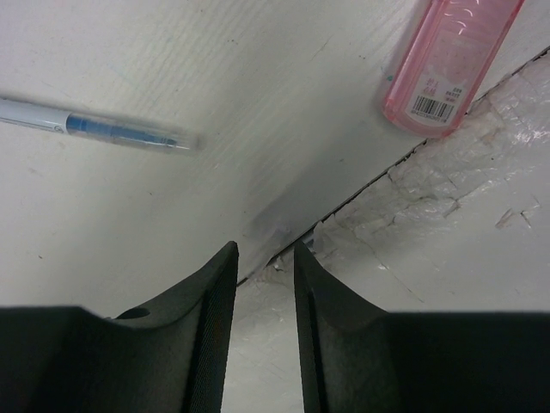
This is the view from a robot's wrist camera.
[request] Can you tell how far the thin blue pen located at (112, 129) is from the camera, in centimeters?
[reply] 14.0cm
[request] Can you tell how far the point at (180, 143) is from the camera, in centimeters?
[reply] 14.3cm
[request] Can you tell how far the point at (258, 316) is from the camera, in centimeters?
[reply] 17.9cm
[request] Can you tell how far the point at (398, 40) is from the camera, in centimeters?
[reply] 11.3cm
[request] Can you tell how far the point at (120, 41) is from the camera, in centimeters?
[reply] 12.6cm
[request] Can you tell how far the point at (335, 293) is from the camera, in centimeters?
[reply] 8.4cm
